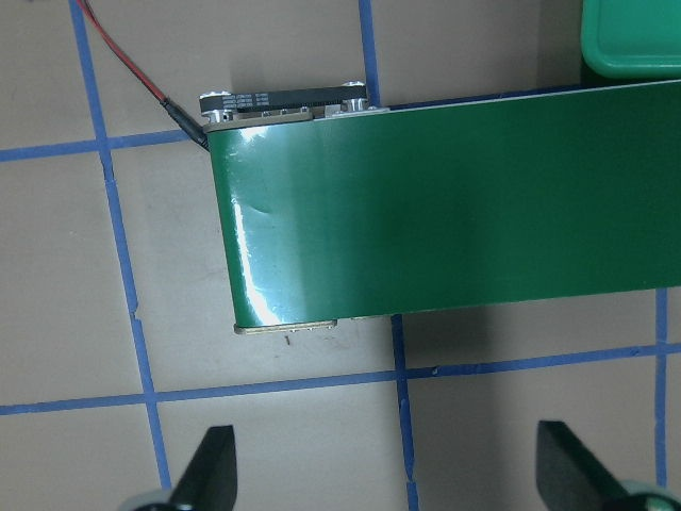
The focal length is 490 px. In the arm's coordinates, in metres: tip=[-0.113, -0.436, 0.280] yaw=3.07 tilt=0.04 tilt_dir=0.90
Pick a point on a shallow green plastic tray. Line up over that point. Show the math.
Shallow green plastic tray: pixel (630, 36)
Going straight down, the gripper lands at: (367, 292)
Error right in the picture ~ 0.220 m
Error up in the picture ~ 0.196 m
Picture right, in the arm's axes = (cos(yaw), sin(yaw)) = (cos(3.07), sin(3.07)) = (-0.997, 0.072)
Picture up, in the arm's axes = (-sin(yaw), cos(yaw)) = (-0.072, -0.997)
Move = error right * picture right + error up * picture up = 0.220 * (-0.997, 0.072) + 0.196 * (-0.072, -0.997) = (-0.233, -0.180) m
Goal = tip + move = (-0.113, -0.436) + (-0.233, -0.180) = (-0.346, -0.616) m
Distance to move = sqrt((-0.233)**2 + (-0.180)**2) = 0.294 m
Already lined up (within 0.02 m)? 0.294 >= 0.02, so no
